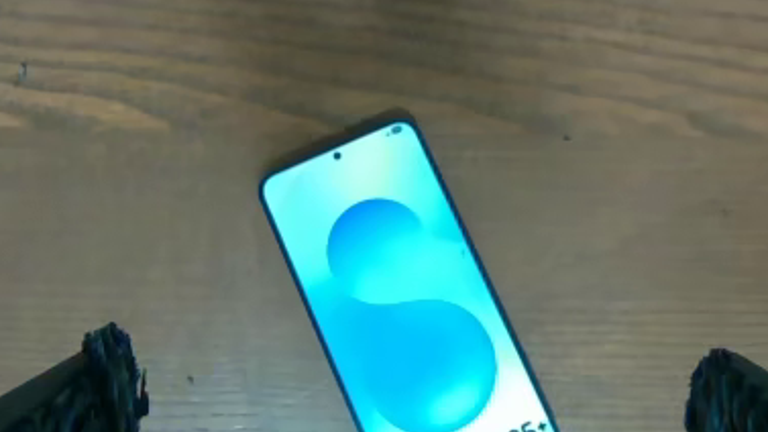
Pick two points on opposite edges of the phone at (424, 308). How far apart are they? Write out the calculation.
True span ≈ 7.4 cm
Edges: (326, 351), (489, 281)
Apparent span = √((489 - 326)² + (351 - 281)²) = 177 px
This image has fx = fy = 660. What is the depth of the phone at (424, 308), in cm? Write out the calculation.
Depth = focal length · true span / apparent span = 660 · 7.4 / 177 = 27.6 cm
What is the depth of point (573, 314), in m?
0.293
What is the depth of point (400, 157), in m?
0.290
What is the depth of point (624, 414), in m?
0.287
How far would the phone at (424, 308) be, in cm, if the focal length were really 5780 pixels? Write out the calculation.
Depth = focal length · true span / apparent span = 5780 · 7.4 / 177 = 241.6 cm
